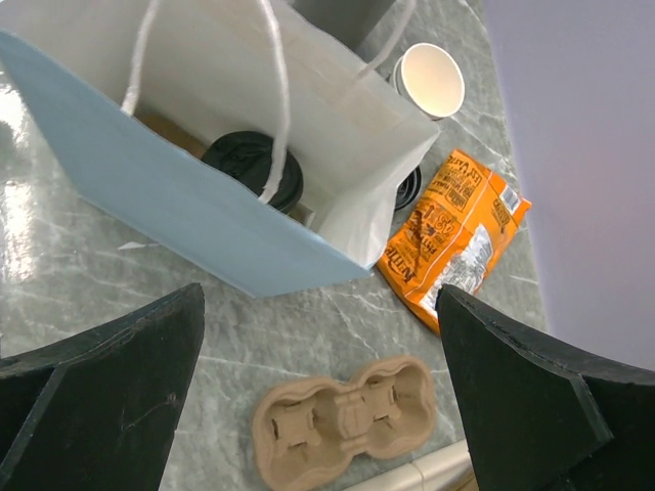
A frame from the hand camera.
[request] Would you say the lid near (239,153) is less than 0.5 meters from the gripper's fingertips?
[reply] yep
[request] Would you say the brown cardboard cup carrier near (314,421) is less than 0.2 meters from the gripper's fingertips?
[reply] nope
